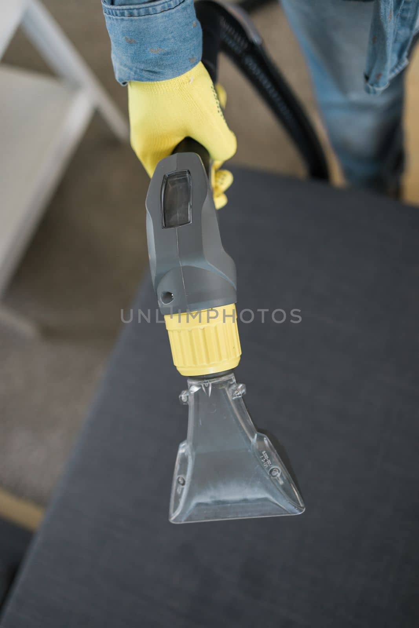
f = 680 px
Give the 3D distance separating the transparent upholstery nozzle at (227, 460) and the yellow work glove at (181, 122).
301 millimeters
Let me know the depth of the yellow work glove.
616 millimeters
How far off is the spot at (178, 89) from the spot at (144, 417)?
428 millimeters
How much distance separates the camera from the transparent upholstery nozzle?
539 millimeters
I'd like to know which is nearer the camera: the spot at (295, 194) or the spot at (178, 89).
the spot at (178, 89)
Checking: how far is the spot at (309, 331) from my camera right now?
828 millimeters
